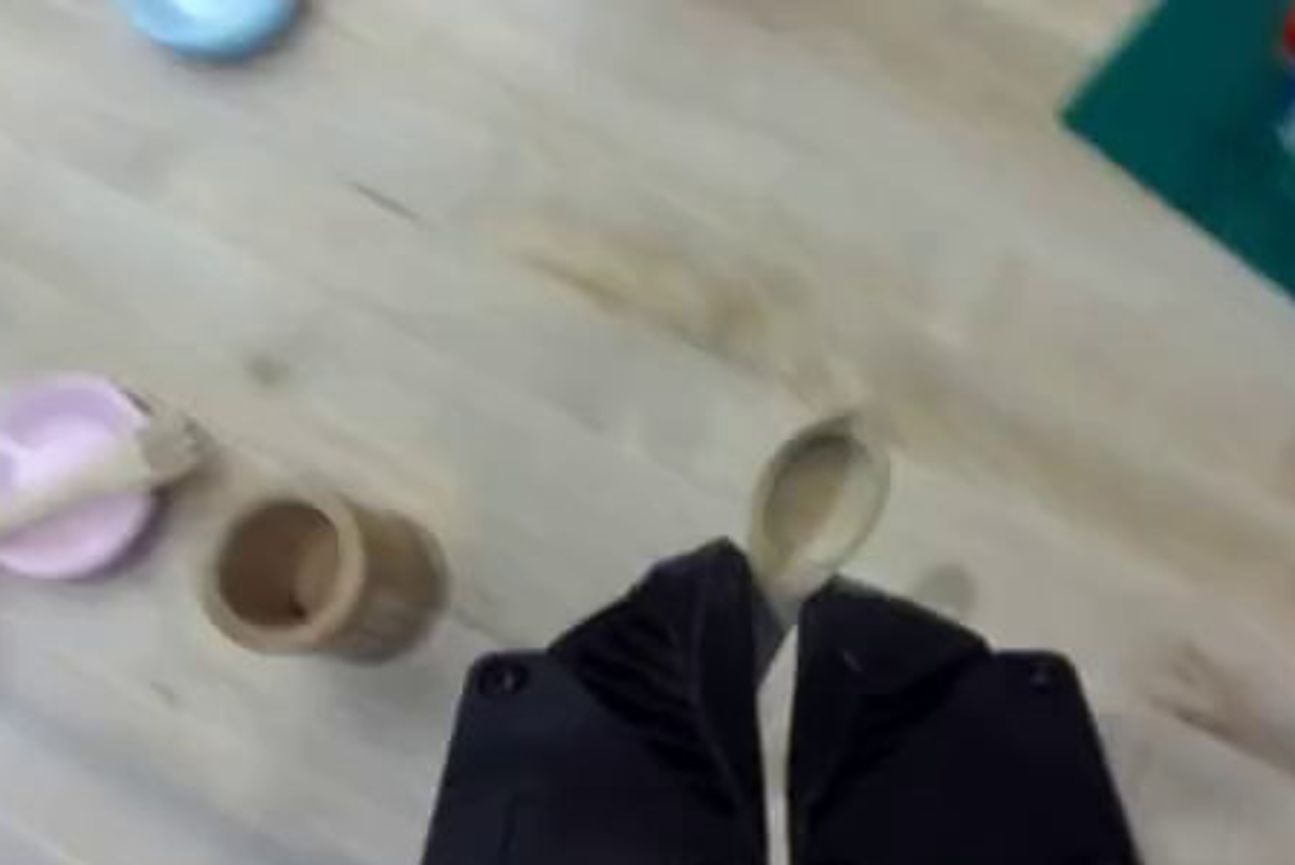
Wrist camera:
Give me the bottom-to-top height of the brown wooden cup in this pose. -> 5.9 centimeters
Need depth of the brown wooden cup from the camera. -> 39.2 centimeters
